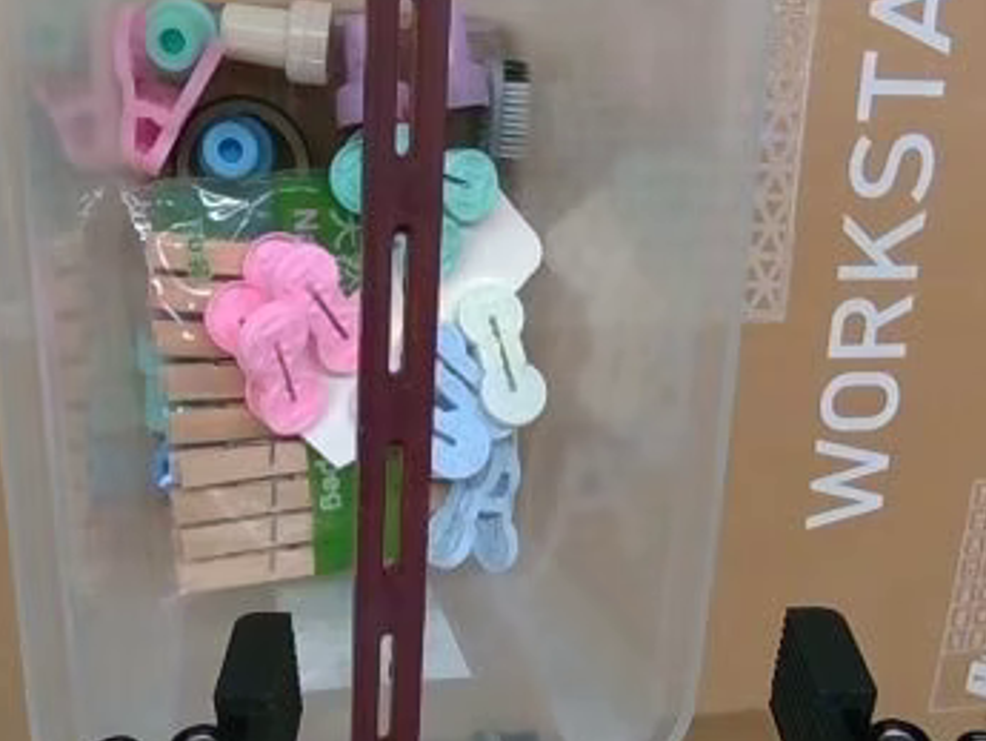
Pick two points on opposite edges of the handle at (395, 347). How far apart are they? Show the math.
Actual size ≈ 1.8 cm
Edge pixels: (359, 347), (436, 349)
Size in pixels = sqrt((436 - 359)^2 + (349 - 347)^2) = 77 px
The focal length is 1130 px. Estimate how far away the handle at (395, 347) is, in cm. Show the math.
Distance = focal length * actual size / size in pixels = 1130 * 1.8 / 77 = 26.4 cm
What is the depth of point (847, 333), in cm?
47.8
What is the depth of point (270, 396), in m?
0.38
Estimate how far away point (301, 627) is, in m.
0.41
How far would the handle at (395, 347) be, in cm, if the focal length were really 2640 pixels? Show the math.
Distance = focal length * actual size / size in pixels = 2640 * 1.8 / 77 = 61.7 cm
